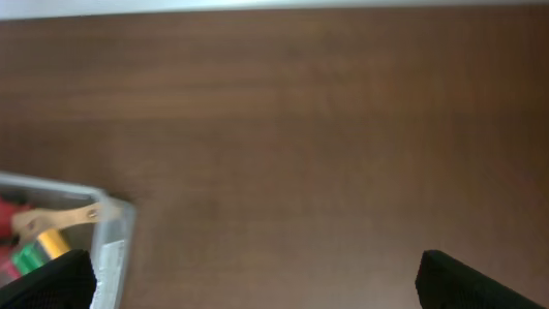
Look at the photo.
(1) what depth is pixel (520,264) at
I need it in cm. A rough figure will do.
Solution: 39 centimetres
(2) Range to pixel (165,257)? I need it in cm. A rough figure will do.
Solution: 39 centimetres
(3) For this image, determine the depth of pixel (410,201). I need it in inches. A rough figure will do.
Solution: 16 inches
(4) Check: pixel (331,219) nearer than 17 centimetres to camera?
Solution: No
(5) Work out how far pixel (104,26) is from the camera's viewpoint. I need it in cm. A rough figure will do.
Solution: 44 centimetres
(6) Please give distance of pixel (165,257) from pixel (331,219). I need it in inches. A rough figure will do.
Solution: 8 inches
